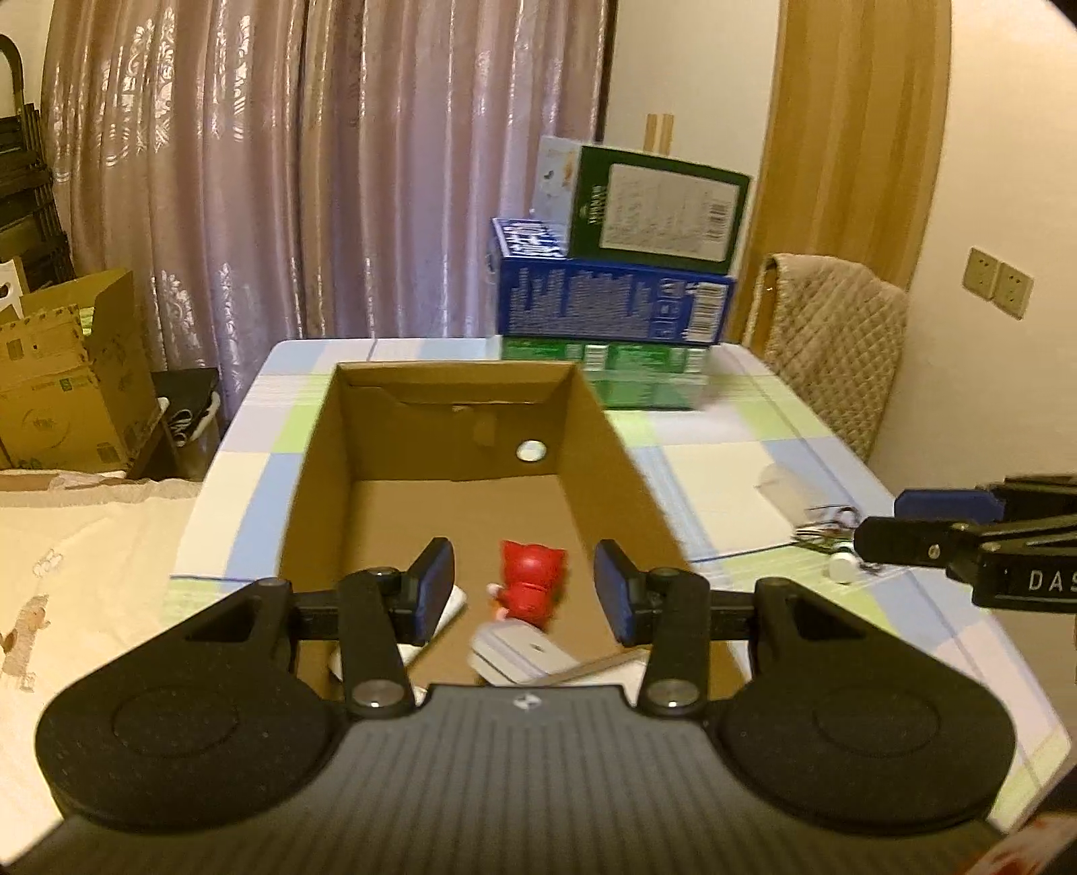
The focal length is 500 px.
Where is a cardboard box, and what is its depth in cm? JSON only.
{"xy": [614, 204], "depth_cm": 48.5}
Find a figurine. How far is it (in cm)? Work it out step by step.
Pixel: (532, 569)
Edges: (501, 577), (558, 591)
Size in pixels = √((558 - 501)² + (591 - 577)²) = 59 px
Actual size ≈ 4.5 cm
Depth = focal length · actual size / size in pixels = 500 · 4.5 / 59 = 38.1 cm
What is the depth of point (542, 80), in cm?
123.1
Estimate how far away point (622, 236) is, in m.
0.51
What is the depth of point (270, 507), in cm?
42.8
